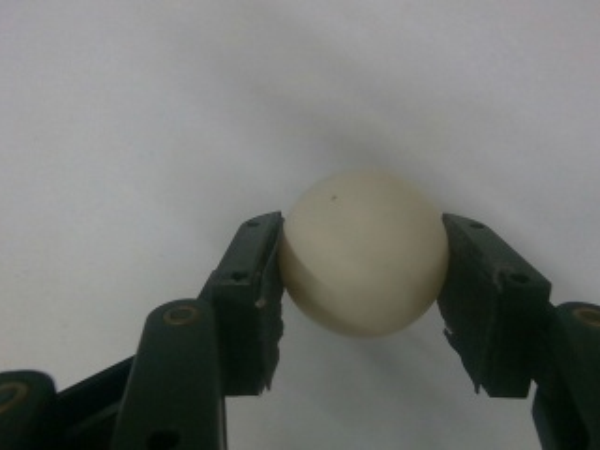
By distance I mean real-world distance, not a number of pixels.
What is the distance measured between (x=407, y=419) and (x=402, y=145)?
0.10m

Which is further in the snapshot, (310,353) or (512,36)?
(512,36)

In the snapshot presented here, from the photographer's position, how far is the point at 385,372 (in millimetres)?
149

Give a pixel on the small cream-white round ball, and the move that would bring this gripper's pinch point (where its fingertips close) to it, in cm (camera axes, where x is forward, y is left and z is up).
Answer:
(364,255), offset (-4.4, 0.4, 0.1)

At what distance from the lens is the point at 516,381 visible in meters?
0.07

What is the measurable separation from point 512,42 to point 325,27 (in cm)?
8.1

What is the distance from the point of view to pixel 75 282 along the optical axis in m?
0.15

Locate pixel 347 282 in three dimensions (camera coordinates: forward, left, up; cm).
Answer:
(7.0, -0.8, -1.0)

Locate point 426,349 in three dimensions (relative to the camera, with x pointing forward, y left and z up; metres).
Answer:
(0.150, -0.048, -0.047)

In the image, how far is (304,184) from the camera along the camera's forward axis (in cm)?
16.0

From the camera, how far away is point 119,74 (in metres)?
0.17

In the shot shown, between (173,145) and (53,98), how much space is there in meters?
0.05

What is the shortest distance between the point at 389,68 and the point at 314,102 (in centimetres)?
3.5

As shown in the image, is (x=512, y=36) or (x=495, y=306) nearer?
(x=495, y=306)

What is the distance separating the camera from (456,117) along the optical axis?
164 mm

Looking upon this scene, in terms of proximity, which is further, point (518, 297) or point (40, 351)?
point (40, 351)

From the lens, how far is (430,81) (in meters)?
0.17

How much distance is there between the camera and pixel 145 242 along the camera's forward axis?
0.16 meters
